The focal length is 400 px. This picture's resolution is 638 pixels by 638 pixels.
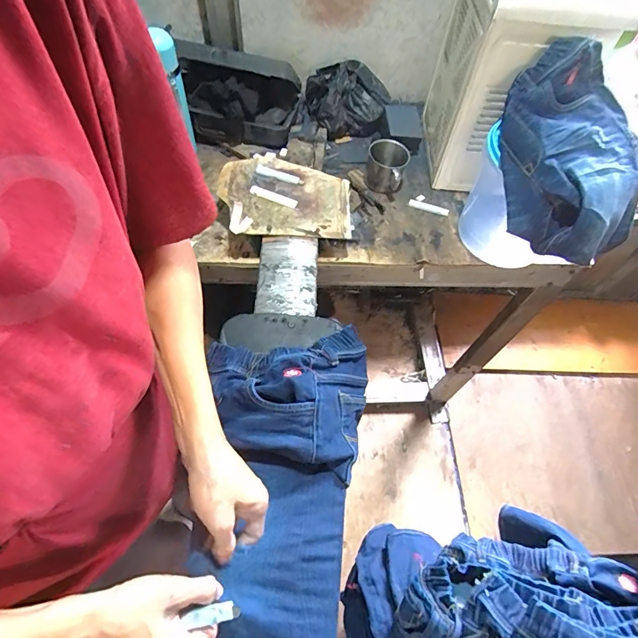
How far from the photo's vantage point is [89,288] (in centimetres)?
26.3

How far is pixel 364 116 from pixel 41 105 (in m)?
0.802

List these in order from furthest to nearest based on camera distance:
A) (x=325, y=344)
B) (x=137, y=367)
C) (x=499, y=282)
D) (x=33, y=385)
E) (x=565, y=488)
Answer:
(x=565, y=488) > (x=499, y=282) > (x=325, y=344) > (x=137, y=367) > (x=33, y=385)

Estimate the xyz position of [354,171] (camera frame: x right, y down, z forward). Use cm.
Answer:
(7.7, -31.6, 86.6)

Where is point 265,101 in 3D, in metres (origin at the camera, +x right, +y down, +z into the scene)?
(-0.112, -0.451, 0.835)

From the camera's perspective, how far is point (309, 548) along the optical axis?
0.457 metres

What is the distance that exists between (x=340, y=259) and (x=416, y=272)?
15.7 cm

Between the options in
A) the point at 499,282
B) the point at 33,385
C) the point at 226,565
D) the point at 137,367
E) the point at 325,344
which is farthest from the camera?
the point at 499,282

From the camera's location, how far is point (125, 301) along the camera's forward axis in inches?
11.84

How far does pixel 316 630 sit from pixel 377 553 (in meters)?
0.604

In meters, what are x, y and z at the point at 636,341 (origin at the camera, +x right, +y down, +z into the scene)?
(1.326, 0.094, 1.684)

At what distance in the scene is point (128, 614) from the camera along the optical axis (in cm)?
33.5

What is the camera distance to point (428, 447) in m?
1.415

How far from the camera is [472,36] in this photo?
0.661m

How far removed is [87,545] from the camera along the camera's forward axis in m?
0.379

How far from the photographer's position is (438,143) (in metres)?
0.848

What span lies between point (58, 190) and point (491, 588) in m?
0.692

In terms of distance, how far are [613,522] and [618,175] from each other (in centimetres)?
130.7

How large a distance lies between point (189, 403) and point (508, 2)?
0.684 meters

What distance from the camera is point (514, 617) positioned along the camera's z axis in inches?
21.33

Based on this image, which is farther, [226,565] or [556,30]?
[556,30]

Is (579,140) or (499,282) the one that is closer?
(579,140)

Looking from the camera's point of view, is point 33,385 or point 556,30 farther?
point 556,30
